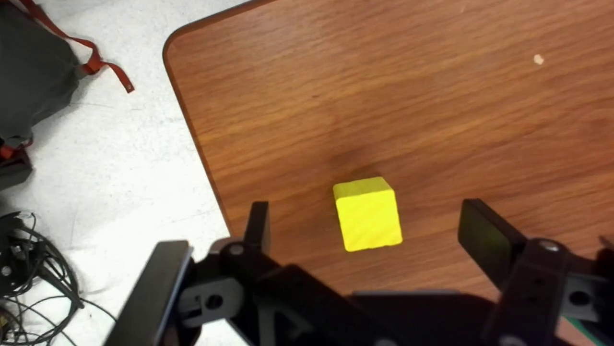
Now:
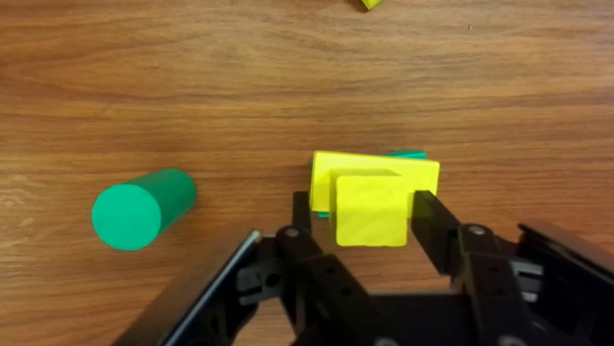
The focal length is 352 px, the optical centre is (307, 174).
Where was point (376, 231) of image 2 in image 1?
moved
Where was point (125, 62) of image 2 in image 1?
[476, 172]
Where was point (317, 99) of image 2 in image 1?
out of view
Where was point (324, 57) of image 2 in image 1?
out of view
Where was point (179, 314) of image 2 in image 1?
on the gripper
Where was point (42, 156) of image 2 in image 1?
[408, 278]
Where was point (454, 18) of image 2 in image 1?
out of view
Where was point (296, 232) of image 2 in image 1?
on the gripper
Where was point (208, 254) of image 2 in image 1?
on the gripper
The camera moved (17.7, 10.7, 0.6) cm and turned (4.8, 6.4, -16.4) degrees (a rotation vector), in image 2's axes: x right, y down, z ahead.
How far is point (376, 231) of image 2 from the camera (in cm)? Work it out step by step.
Same point in image 1: it moved, so can't triangulate
Estimated depth ≈ 15.1 cm
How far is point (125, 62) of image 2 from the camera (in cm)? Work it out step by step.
Same point in image 1: (476, 172)
Lens distortion: small
Corrected for the turn = (476, 172) rotated by (-4.8, -6.4, 16.4) degrees = (421, 241)
Shift in x = 421 - 125 = 296 px
Pixels from centre = 421 - 307 = 114 px
Depth = (focal length · move right - pixels from centre · move ahead) / shift = (352 · 17.7 - 114 · 0.6) / 296 = (6230.4 - 68.4) / 296 = 6162 / 296 = 20.8 cm
